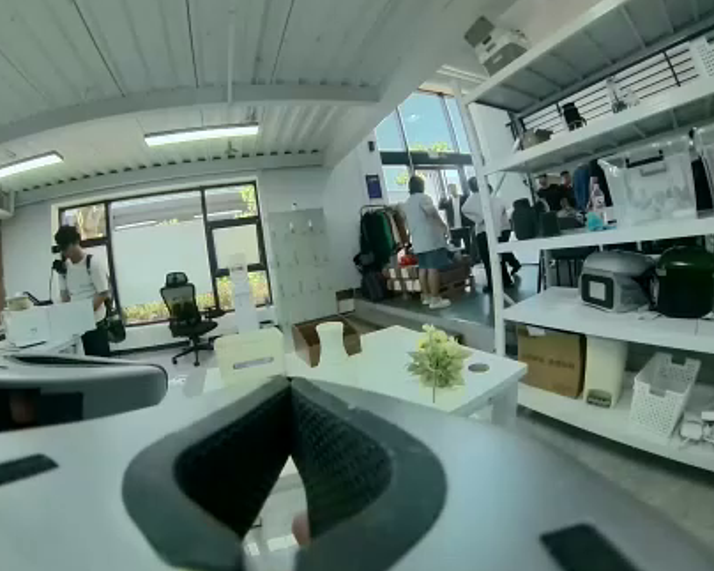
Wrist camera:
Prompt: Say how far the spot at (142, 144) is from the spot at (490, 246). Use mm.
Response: 3767

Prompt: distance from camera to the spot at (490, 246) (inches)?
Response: 56.4

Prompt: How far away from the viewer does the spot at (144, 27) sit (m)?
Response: 0.902

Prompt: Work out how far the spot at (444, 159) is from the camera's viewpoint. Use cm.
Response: 552.4

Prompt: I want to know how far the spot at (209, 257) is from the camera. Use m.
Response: 3.715

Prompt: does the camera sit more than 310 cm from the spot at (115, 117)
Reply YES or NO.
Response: NO

